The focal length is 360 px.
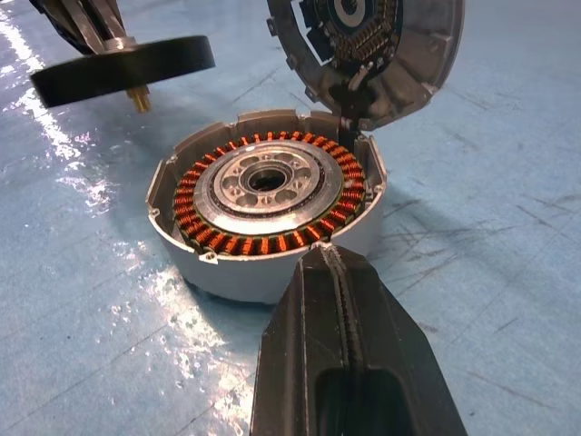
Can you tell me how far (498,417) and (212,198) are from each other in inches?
4.70

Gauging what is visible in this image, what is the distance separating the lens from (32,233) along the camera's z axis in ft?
0.586

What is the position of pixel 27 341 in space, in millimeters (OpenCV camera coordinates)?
(-101, 47, 138)

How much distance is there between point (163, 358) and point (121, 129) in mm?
177

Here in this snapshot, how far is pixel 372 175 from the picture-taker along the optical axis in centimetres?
14.8

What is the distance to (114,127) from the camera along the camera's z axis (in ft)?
0.814

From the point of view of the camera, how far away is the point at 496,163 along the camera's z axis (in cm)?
18.4

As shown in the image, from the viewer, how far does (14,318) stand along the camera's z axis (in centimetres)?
14.4

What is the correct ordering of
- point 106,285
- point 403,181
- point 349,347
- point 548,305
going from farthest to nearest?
point 403,181 > point 106,285 > point 548,305 > point 349,347

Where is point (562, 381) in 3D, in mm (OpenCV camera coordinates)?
(84, 49, 109)

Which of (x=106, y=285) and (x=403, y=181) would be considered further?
(x=403, y=181)

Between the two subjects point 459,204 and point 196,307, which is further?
point 459,204

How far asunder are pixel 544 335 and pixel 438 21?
0.347 ft

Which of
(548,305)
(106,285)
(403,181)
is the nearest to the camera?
(548,305)

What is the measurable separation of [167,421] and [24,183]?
0.175 metres

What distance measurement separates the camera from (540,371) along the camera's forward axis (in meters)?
0.111

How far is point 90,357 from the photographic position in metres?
0.132

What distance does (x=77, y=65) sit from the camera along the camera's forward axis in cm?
15.4

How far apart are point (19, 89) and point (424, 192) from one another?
1.149 ft

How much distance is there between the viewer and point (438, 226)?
0.156 metres

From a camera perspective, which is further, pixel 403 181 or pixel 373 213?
pixel 403 181

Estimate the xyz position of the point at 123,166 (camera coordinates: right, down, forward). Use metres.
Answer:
(-0.098, -0.032, 0.213)

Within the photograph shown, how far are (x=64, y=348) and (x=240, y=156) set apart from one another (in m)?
0.103
